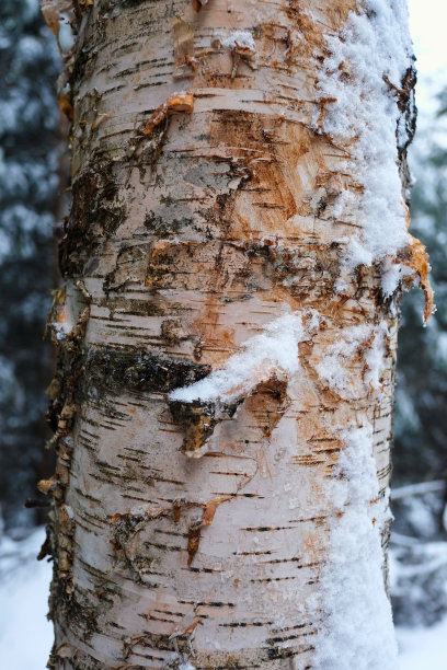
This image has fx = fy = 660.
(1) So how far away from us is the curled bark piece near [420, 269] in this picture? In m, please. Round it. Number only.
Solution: 0.50
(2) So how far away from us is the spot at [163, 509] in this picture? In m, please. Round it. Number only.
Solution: 0.45
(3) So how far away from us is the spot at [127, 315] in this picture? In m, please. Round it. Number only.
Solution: 0.47
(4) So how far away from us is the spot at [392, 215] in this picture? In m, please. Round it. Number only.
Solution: 0.49
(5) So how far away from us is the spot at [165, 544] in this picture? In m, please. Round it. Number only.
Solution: 0.45
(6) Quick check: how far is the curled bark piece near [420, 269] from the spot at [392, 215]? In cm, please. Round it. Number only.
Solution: 5
